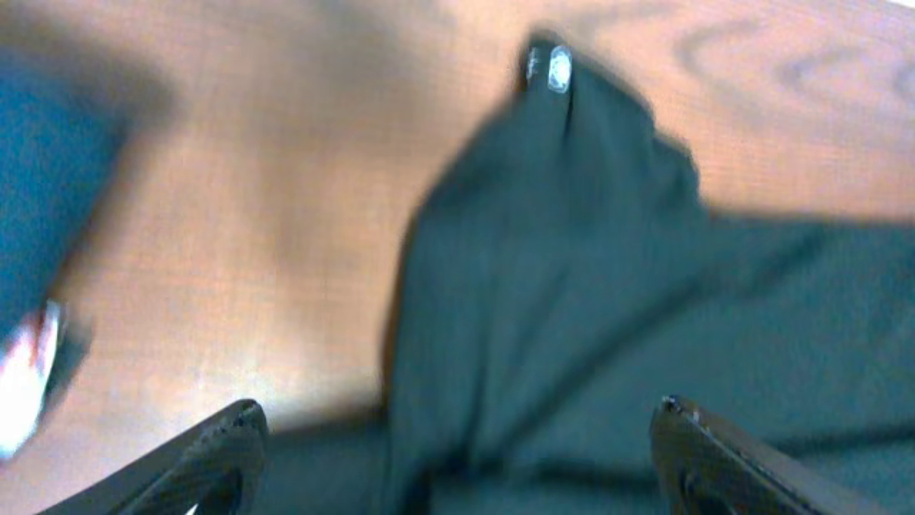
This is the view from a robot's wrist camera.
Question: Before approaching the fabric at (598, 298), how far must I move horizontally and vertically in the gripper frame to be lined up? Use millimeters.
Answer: Right: 90 millimeters, down: 85 millimeters.

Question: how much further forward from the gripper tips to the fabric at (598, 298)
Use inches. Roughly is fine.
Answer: 8 inches.

